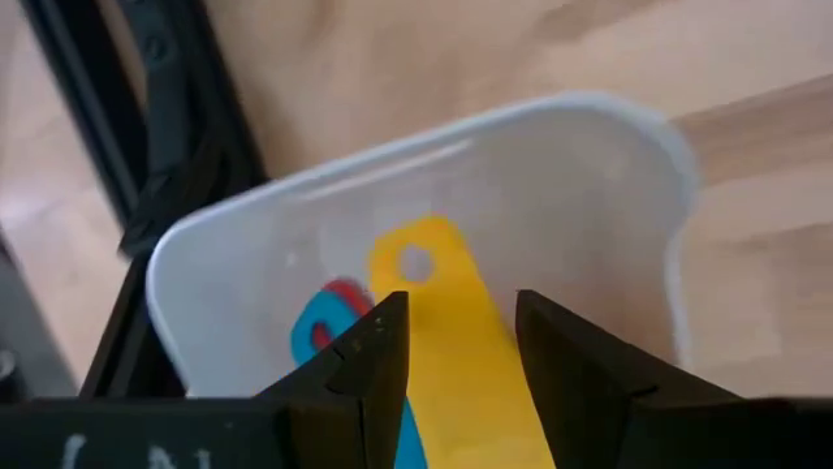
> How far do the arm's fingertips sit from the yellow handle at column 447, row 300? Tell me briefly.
Straight-line range from the fingertips to the yellow handle at column 447, row 300: 9 mm.
